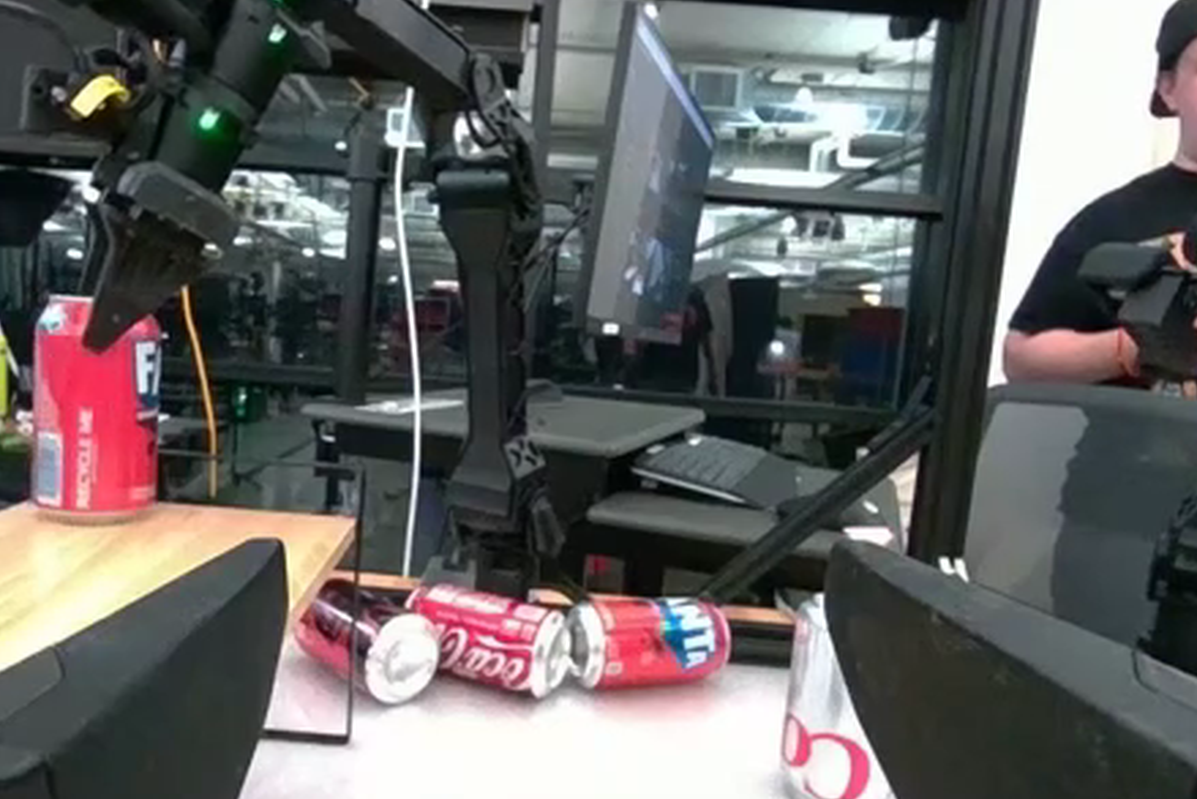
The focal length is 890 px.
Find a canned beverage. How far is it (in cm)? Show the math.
Position in the image: (503, 634)
Edges: (437, 626), (569, 659)
Size in pixels = √((569 - 437)² + (659 - 626)²) = 136 px
True size ≈ 10.2 cm
Distance from the camera = focal length · true size / size in pixels = 890 · 10.2 / 136 = 66.8 cm
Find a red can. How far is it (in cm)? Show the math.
Position in the image: (96, 388)
Edges: (34, 410), (156, 410)
Size in pixels = 156 - 34 = 122 px
True size ≈ 6.4 cm
Distance from the camera = focal length · true size / size in pixels = 890 · 6.4 / 122 = 46.7 cm
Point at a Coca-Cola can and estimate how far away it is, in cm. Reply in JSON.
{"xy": [835, 781], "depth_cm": 51.3}
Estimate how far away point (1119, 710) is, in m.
0.065
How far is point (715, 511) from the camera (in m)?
1.120
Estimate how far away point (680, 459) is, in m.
1.256
